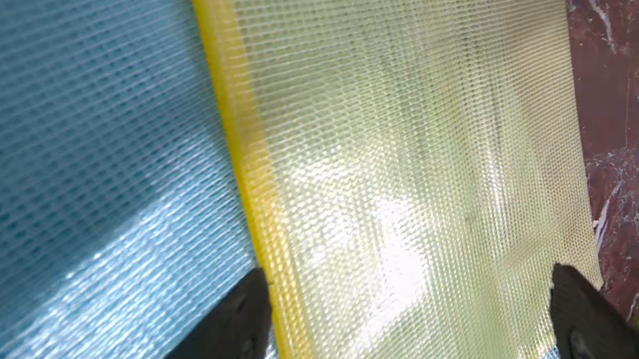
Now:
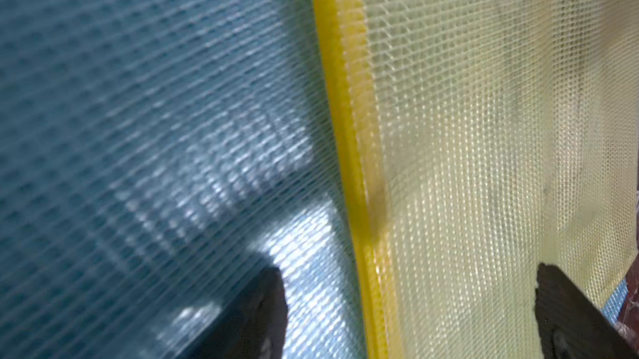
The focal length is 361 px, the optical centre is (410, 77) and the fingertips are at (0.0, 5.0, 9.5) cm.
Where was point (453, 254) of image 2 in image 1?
[362, 276]
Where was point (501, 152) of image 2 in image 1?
[408, 186]
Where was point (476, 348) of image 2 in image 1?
out of view
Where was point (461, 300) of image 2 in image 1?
[376, 320]
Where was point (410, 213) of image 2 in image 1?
[310, 239]
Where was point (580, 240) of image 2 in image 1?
[526, 269]
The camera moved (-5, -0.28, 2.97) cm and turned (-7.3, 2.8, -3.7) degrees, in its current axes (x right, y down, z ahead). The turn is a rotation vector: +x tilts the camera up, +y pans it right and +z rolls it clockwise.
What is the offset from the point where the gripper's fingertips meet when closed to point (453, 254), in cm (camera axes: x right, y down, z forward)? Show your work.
Match in image 1: (362, 276)
Lens distortion: small
Corrected for the turn = (362, 276) rotated by (7.3, -2.8, 3.7) degrees = (337, 217)
Parallax in x = 337 - 453 = -116 px
Pixels from centre = 337 - 410 = -73 px
Depth = (focal length · move right - pixels from centre · move ahead) / parallax = (361 · (-5) - (-73) · 2.97) / (-116) = (-1805 - (-216.81)) / (-116) = -1588.19 / (-116) = 13.7 cm
Right of the camera ≈ 1.6 cm
Down from the camera ≈ 6.3 cm
Offset = (right, down, depth) - fingertips = (1.6, 6.3, 13.7) - (0.0, 5.0, 9.5) = (1.6, 1.3, 4.2) cm
Would closing now pinch that exact spot? no
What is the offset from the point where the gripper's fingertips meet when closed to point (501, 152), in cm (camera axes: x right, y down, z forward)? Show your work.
Match in image 1: (408, 186)
Lens distortion: small
Corrected for the turn = (408, 186) rotated by (7.3, -2.8, 3.7) degrees = (385, 137)
Parallax in x = 385 - 501 = -116 px
Pixels from centre = 385 - 410 = -25 px
Depth = (focal length · move right - pixels from centre · move ahead) / parallax = (361 · (-5) - (-25) · 2.97) / (-116) = (-1805 - (-74.25)) / (-116) = -1730.75 / (-116) = 14.9 cm
Right of the camera ≈ 3.8 cm
Down from the camera ≈ 2.9 cm
Offset = (right, down, depth) - fingertips = (3.8, 2.9, 14.9) - (0.0, 5.0, 9.5) = (3.8, -2.1, 5.4) cm
Would closing now pinch that exact spot? no
